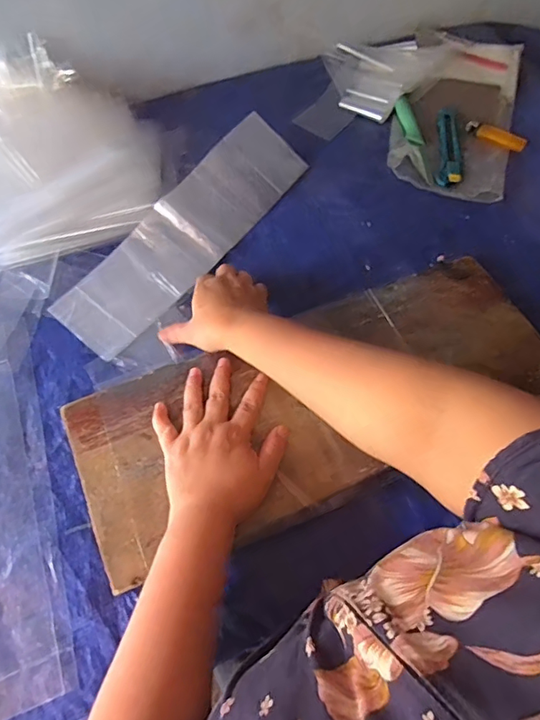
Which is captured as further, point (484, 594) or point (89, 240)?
point (89, 240)

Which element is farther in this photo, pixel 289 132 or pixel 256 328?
pixel 289 132

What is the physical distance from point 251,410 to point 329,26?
1.995ft

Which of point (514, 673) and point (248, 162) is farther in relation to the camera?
point (248, 162)

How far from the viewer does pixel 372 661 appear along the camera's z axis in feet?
0.780

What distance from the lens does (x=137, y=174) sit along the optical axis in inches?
23.28

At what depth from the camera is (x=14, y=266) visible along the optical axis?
1.797 ft

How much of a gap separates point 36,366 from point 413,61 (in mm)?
668

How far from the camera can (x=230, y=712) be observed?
0.863ft

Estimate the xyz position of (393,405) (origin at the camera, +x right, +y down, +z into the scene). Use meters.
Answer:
(0.086, 0.032, 0.331)

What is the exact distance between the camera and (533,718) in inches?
7.30

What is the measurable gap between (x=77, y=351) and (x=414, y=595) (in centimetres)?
40.6

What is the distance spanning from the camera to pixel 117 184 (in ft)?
1.931

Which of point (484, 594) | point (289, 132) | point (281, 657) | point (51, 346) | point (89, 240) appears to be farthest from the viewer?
point (289, 132)

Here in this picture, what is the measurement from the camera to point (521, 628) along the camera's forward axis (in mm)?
209

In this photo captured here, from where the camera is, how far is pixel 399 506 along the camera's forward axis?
429mm

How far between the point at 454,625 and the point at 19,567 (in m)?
0.363

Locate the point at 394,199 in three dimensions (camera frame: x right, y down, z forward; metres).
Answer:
(0.159, -0.205, 0.610)

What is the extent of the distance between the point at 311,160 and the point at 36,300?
0.394 metres

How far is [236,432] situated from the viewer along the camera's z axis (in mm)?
430

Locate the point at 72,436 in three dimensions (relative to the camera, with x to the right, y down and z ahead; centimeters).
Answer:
(-18.5, 7.2, 44.7)

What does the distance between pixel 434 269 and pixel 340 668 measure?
42.7cm

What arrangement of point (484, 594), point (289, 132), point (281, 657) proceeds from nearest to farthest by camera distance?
point (484, 594) < point (281, 657) < point (289, 132)
